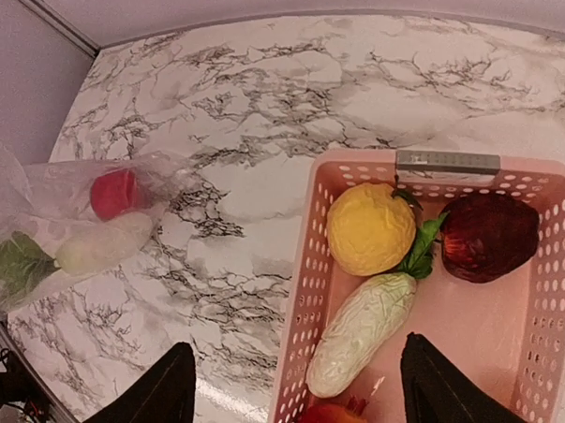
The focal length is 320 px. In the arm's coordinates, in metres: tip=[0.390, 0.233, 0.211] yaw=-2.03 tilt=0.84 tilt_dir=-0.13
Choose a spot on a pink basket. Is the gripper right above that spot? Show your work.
Pink basket: at (302, 320)
Spot straight below the gripper: (363, 323)
Gap right in the picture ≈ -0.046 m
Gap up in the picture ≈ 0.004 m
Picture right, in the arm's axes = (cos(yaw), sin(yaw)) = (cos(-2.03), sin(-2.03)) = (-0.443, -0.896)
Picture up, in the arm's axes = (-sin(yaw), cos(yaw)) = (0.896, -0.443)
Move = gap right × picture right + gap up × picture up = -0.046 × (-0.443, -0.896) + 0.004 × (0.896, -0.443) = (0.024, 0.039) m
New position = tip + move = (0.390, 0.233) + (0.024, 0.039) = (0.414, 0.272) m
Distance to move = √(0.024² + 0.039²) = 0.046 m
Lined up (within 0.02 m)? 0.046 ≥ 0.02, so no
